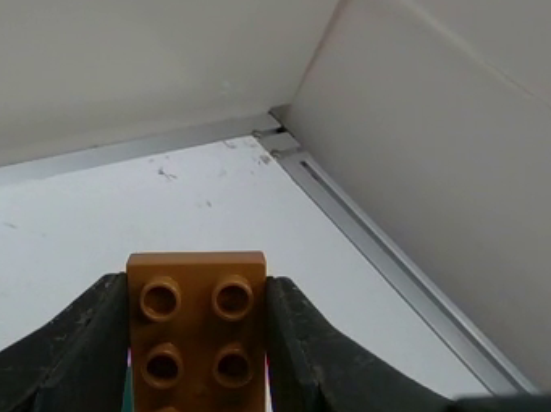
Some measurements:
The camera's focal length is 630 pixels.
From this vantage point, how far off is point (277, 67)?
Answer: The camera is 60.1 cm from point (277, 67).
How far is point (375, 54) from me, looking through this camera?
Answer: Looks like 57.4 cm.
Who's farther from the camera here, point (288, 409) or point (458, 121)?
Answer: I think point (458, 121).
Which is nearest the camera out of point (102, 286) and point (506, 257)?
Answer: That's point (102, 286).
